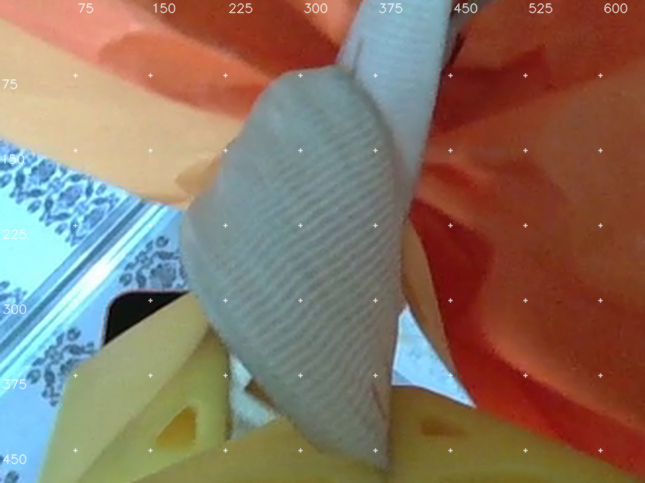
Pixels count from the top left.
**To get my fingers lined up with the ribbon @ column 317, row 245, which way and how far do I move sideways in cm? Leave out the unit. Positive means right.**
-0.6

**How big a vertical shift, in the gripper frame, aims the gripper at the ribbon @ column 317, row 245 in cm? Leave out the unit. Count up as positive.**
3.2

